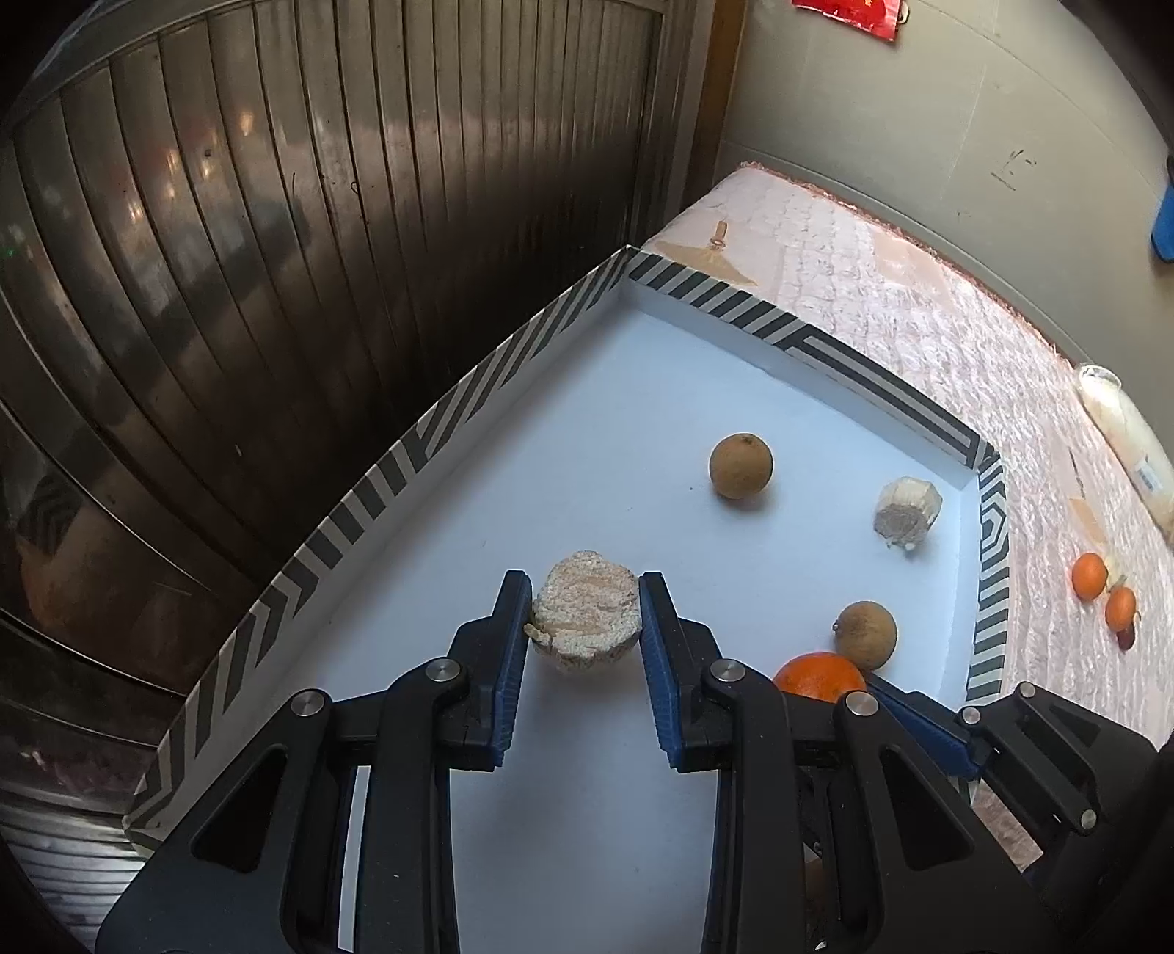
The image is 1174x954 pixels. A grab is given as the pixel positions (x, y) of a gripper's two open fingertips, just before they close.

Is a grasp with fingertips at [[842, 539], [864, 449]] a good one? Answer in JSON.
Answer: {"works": false, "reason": "misses"}

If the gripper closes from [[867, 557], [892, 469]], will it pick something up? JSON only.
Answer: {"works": true}

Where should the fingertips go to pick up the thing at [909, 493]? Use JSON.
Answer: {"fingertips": [[892, 588], [898, 466]]}

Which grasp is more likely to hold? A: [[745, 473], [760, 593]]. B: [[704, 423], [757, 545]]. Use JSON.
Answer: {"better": "B", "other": "finger_hits_object"}

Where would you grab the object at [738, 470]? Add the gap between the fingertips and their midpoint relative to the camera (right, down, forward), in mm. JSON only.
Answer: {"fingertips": [[724, 429], [736, 536]], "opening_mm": 49, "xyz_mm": [58, 0, 169]}

